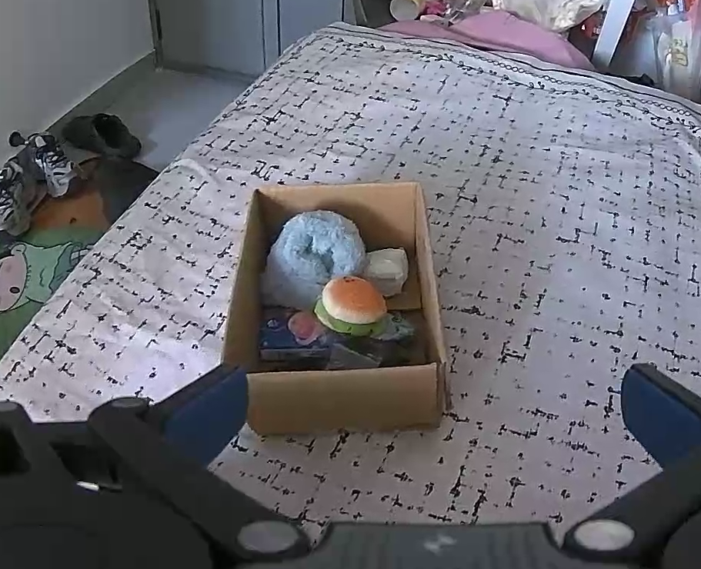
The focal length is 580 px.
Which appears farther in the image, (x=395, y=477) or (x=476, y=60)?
(x=476, y=60)

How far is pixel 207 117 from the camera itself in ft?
5.196

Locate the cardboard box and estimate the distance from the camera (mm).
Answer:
(334, 404), 397 mm

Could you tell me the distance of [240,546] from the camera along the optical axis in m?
0.062

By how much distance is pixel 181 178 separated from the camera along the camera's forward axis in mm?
645

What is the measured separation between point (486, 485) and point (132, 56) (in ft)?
5.821

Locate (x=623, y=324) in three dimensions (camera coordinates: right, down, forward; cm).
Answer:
(25.0, 4.1, 48.7)

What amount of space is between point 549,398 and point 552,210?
0.789 ft

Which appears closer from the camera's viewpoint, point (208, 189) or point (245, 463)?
point (245, 463)

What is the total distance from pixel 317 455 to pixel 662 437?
0.352 metres

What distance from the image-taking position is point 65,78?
4.799ft

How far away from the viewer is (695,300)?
0.508m

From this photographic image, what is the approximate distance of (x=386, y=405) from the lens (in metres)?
0.398

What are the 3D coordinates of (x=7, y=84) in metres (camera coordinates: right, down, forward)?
(-0.942, -0.496, 1.269)

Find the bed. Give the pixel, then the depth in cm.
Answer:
(595, 195), 60.8 cm

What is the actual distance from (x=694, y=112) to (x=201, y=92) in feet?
4.647

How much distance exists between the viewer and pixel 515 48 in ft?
2.993

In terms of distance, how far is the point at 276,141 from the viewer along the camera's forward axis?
0.701 meters

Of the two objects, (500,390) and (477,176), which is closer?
(500,390)
